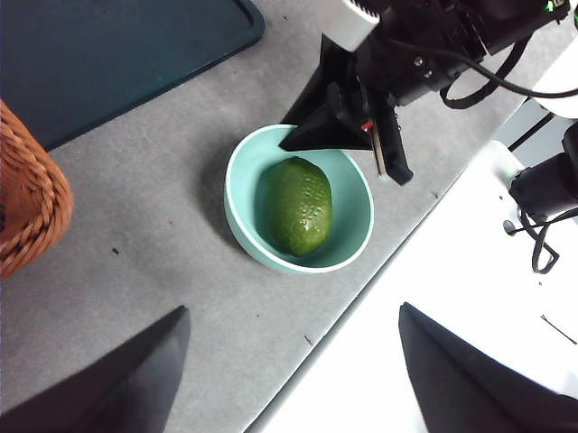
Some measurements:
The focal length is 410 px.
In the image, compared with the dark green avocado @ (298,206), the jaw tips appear lower.
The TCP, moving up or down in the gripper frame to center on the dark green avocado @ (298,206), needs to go 0.03 m down.
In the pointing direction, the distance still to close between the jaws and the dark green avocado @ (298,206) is 0.19 m.
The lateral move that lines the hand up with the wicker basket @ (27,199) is 0.15 m left.
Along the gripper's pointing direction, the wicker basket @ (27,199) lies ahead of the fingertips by 0.12 m.
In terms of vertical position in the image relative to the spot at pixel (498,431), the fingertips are further up.
